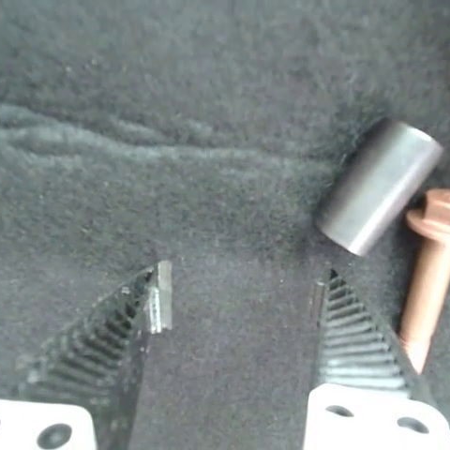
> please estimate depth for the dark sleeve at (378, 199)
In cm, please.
Approximately 11.9 cm
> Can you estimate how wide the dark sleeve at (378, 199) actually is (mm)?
Approximately 20 mm
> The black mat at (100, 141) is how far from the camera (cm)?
Approximately 12.7 cm
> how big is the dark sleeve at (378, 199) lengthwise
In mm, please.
Approximately 38 mm
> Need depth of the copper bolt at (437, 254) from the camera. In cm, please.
Approximately 13.1 cm
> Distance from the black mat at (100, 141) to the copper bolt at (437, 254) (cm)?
Approximately 10.8 cm
